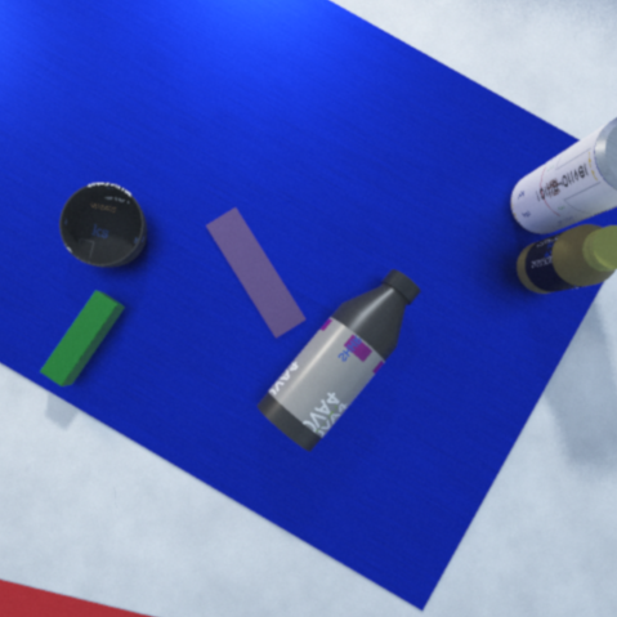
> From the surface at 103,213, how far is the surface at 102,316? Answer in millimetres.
92 mm
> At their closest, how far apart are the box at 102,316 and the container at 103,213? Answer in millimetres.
19 mm
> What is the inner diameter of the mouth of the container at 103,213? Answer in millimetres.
65 mm
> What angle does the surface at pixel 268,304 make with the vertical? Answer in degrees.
90°
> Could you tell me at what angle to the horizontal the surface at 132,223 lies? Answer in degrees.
0°
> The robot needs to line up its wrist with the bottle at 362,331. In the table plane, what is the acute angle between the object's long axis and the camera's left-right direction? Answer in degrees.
50°
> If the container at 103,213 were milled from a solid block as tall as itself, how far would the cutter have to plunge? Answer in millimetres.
28 mm
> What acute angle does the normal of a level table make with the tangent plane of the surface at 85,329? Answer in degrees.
90°
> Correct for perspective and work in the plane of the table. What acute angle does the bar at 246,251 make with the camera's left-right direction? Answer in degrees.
58°
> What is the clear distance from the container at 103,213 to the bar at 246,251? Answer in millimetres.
50 mm
